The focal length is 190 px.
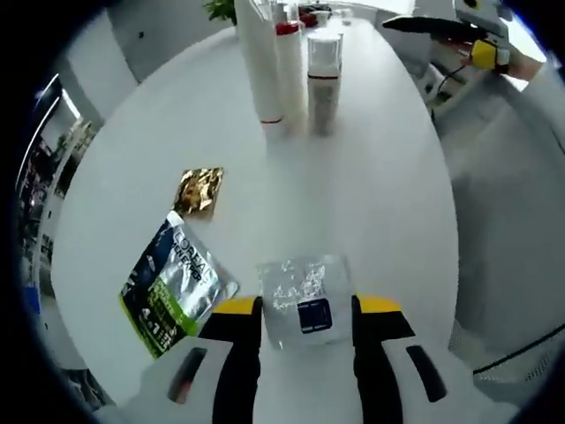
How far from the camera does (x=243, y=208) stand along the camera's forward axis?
0.587 feet

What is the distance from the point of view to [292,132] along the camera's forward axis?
8.43 inches

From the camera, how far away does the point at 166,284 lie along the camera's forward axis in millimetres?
150

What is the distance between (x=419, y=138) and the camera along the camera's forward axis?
20.7cm

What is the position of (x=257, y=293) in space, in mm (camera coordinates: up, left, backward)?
(-65, 37, -149)

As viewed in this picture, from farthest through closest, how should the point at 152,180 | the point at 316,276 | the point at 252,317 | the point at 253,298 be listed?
the point at 152,180 > the point at 316,276 > the point at 253,298 > the point at 252,317

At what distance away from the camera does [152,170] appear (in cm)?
21.2

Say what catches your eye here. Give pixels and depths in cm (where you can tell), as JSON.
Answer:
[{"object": "white round table", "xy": [388, 185], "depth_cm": 18.1}, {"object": "clear sachet", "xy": [304, 300]}, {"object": "tall white tube", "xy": [256, 62], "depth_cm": 10.8}, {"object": "gold sachet", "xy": [199, 189], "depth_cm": 18.9}]

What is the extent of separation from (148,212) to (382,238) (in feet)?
0.908

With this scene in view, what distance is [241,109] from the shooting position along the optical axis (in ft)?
0.797

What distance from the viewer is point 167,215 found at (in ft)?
0.592

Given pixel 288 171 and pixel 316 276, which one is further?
pixel 288 171

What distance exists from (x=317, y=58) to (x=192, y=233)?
0.205 m

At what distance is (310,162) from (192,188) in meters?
0.138

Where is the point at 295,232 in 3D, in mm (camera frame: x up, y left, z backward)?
(-14, 5, -167)

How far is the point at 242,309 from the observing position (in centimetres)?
8.7

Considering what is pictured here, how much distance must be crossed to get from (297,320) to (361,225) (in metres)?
0.100

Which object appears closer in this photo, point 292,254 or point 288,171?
point 292,254
